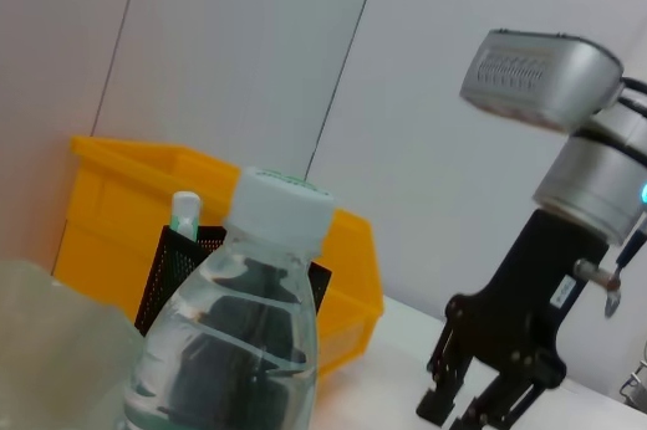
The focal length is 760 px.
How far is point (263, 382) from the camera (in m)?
0.22
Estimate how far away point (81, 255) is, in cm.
54.1
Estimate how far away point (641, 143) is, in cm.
41.7
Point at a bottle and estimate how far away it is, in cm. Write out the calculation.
Position in the image: (219, 402)
Edge pixels: (153, 323), (317, 371)
Size in the image = √((317 - 153)² + (371 - 323)²) = 171 px
Physical size ≈ 5.4 cm
Depth = focal length · physical size / size in the image = 760 · 5.4 / 171 = 24.0 cm
